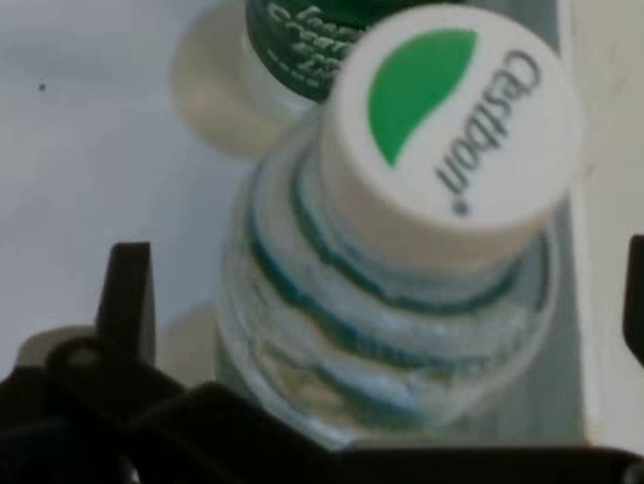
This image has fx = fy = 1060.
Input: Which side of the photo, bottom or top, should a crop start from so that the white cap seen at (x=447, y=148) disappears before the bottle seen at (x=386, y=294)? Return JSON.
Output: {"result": "top"}
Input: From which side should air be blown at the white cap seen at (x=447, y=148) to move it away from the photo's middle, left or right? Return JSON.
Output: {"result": "left"}
